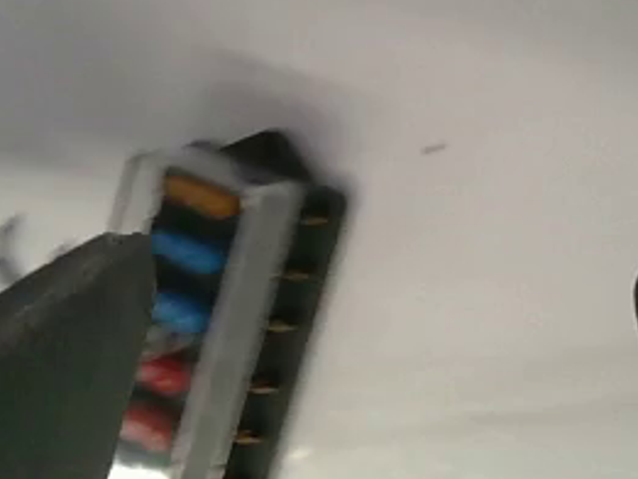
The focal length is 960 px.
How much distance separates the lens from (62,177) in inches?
12.32

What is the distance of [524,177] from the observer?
0.806 ft

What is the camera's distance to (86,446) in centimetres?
13.0

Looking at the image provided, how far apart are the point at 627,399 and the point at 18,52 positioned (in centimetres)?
21.7

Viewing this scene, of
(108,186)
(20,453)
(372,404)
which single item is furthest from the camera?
(108,186)

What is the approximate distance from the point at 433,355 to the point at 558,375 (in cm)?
3.4

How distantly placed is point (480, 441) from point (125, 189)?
0.12 meters

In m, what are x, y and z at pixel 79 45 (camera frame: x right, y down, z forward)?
(-0.075, -0.062, 0.307)

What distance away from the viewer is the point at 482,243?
0.826 feet

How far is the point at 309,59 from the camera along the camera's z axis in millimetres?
271

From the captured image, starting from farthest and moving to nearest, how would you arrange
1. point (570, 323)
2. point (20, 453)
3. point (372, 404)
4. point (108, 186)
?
point (108, 186) → point (372, 404) → point (570, 323) → point (20, 453)

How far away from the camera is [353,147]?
10.50 inches

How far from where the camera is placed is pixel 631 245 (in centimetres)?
23.5

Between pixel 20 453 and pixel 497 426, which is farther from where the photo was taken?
pixel 497 426

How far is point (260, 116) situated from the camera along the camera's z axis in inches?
11.00

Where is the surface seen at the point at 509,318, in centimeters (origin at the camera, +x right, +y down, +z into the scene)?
(5.0, 2.0, 25.0)

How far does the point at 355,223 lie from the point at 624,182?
7.5 cm

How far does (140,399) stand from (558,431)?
108 millimetres

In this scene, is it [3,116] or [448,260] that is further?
[3,116]

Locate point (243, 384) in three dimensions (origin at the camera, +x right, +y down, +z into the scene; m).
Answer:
(-0.020, 0.039, 0.270)

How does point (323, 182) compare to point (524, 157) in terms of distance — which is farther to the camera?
point (323, 182)

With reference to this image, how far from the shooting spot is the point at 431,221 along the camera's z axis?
0.846 ft
